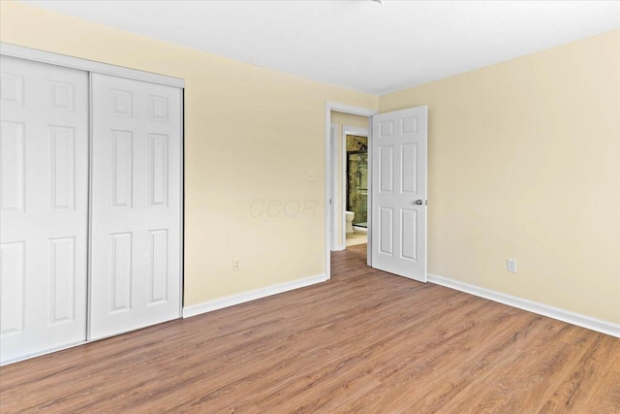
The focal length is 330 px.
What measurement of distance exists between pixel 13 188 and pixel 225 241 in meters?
1.60

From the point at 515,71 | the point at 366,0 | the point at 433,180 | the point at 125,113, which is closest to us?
the point at 366,0

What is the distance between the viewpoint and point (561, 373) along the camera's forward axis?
2061 mm

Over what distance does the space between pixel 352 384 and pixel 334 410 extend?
0.83ft

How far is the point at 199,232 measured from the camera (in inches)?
118

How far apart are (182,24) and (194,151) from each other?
1.00 m

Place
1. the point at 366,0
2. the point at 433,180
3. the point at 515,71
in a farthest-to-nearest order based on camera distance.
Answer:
the point at 433,180 → the point at 515,71 → the point at 366,0

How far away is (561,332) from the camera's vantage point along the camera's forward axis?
103 inches

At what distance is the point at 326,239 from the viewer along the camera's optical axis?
13.3 ft

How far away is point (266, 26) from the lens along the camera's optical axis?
2500mm

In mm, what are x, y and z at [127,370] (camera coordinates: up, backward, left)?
(-1050, -2088, 1171)

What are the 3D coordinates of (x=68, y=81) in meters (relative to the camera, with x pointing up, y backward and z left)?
(0.90, -2.35, 1.75)

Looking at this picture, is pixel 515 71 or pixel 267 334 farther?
pixel 515 71

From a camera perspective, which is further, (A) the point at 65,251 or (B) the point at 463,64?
(B) the point at 463,64

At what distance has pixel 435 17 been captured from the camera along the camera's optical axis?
2.35 metres

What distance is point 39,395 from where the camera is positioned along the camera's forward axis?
1.83 meters

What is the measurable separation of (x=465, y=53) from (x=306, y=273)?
2.78 metres

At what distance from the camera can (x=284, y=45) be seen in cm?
282

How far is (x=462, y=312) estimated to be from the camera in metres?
3.01

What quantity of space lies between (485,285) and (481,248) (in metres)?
0.38

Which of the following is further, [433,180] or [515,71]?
[433,180]

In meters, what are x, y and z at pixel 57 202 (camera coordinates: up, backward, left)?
(0.03, -2.33, 1.81)

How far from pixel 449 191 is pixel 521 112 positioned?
1.05 meters
